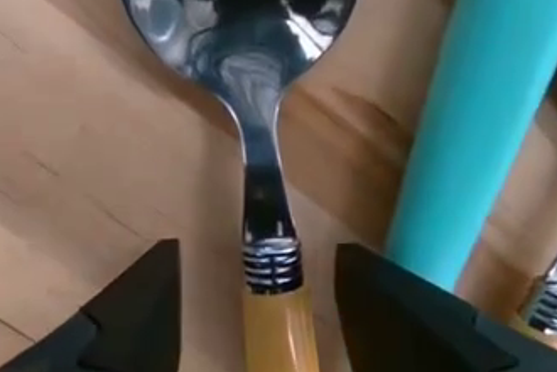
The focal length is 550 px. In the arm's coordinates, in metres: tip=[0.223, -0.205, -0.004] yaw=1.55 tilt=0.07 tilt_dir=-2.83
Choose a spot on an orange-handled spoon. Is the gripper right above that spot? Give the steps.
Orange-handled spoon: at (281, 355)
Going straight down, the gripper lands at: (274, 261)
Offset right in the image ≈ 0.000 m
Offset up in the image ≈ -0.015 m
Image right, in the arm's axes = (cos(yaw), sin(yaw)) = (cos(1.55), sin(1.55)) = (0.021, 1.000)
Image up, in the arm's axes = (-sin(yaw), cos(yaw)) = (-1.000, 0.021)
Move = offset right · image right + offset up · image up = 0.000 · (0.021, 1.000) + (-0.015) · (-1.000, 0.021) = (0.015, 0.000) m
New position = tip + move = (0.223, -0.205) + (0.015, 0.000) = (0.238, -0.205) m
Length of the move = √(0.015² + 0.000²) = 0.015 m
Lined up (within 0.02 m)? 0.015 < 0.02, so yes
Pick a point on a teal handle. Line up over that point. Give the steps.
Teal handle: at (502, 51)
Going straight down, the gripper lands at: (274, 261)
Offset right in the image ≈ 0.032 m
Offset up in the image ≈ 0.043 m
Image right, in the arm's axes = (cos(yaw), sin(yaw)) = (cos(1.55), sin(1.55)) = (0.021, 1.000)
Image up, in the arm's axes = (-sin(yaw), cos(yaw)) = (-1.000, 0.021)
Move = offset right · image right + offset up · image up = 0.032 · (0.021, 1.000) + 0.043 · (-1.000, 0.021) = (-0.042, 0.033) m
New position = tip + move = (0.223, -0.205) + (-0.042, 0.033) = (0.181, -0.172) m
Length of the move = √((-0.042)² + 0.033²) = 0.053 m
Lined up before the move (within 0.02 m)? 0.053 ≥ 0.02, so no
